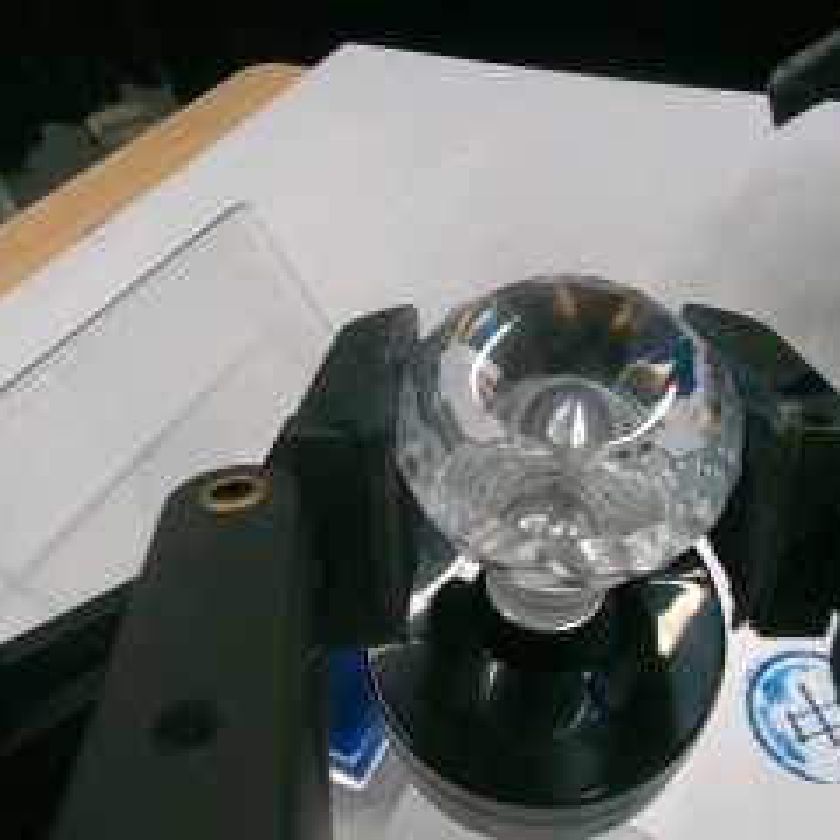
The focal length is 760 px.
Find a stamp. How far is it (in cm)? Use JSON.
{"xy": [796, 722], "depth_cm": 22.3}
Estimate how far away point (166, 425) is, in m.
0.26
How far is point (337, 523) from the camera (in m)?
0.08
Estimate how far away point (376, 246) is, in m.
0.41
